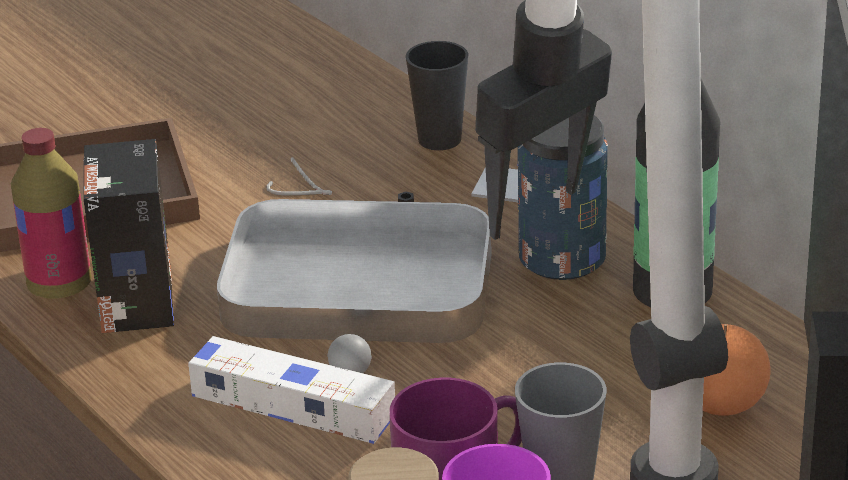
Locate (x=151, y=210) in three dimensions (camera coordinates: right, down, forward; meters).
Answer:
(-0.249, -0.027, 2.016)

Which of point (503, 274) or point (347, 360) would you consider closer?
point (347, 360)

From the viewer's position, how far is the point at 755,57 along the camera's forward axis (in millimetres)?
2192

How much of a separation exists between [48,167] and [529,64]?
1.615ft

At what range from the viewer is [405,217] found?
220.1cm

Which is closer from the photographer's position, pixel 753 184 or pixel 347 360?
pixel 347 360

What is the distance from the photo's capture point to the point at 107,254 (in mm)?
2036

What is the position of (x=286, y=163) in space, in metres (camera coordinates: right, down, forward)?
(-0.146, -0.081, 2.335)

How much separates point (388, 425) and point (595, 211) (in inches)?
12.23

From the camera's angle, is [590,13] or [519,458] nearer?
[519,458]

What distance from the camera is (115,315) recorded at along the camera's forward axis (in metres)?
2.073

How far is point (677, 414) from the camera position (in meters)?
1.785

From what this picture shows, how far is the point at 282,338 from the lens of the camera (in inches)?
81.34

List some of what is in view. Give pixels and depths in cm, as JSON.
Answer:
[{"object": "cup", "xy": [438, 92], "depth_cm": 230.1}, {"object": "tray", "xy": [356, 271], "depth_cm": 215.2}]

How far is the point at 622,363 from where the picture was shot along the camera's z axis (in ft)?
6.612

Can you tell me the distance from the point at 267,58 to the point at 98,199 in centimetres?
57.0

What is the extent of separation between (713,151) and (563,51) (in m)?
0.217

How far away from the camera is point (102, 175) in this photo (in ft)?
6.671
